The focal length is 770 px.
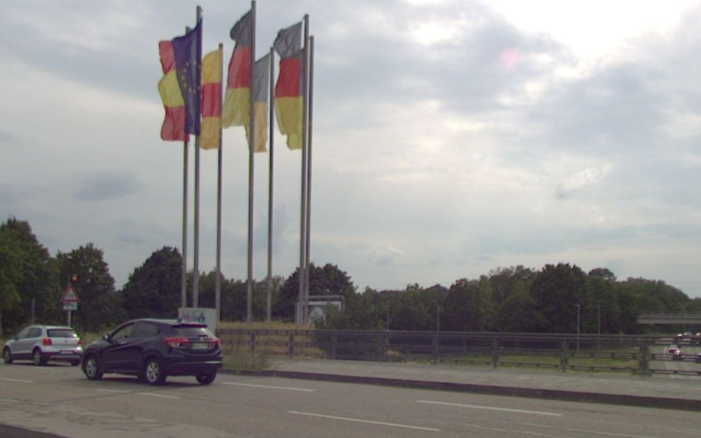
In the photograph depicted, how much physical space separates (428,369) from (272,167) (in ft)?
109

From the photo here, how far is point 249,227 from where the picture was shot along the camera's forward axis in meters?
44.6

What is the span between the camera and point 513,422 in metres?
10.9

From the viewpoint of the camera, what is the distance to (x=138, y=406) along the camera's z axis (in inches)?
441

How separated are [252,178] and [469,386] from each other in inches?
1132

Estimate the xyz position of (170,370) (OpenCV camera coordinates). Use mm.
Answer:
(-4191, 3419, 17405)

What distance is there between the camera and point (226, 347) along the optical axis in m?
16.9

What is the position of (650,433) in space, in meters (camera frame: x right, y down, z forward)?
(3.90, 2.71, 9.96)

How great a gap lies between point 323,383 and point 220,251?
35.0m

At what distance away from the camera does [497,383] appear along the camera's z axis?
1786 cm

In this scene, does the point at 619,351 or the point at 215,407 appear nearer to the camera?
the point at 215,407

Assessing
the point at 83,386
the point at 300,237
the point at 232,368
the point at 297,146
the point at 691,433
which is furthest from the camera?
the point at 297,146

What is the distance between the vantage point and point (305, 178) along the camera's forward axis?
4713cm

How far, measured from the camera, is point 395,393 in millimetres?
15941

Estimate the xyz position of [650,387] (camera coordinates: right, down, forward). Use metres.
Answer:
(6.33, 3.48, 16.32)

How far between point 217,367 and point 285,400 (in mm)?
4408

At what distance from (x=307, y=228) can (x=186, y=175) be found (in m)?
8.39

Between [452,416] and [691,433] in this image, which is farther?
[452,416]

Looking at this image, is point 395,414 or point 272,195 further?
point 272,195

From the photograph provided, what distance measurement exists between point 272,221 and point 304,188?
6490mm

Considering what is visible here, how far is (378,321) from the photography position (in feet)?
102

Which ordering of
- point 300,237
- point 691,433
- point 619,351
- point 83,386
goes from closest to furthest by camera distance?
point 691,433, point 83,386, point 619,351, point 300,237

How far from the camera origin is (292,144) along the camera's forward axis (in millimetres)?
49490
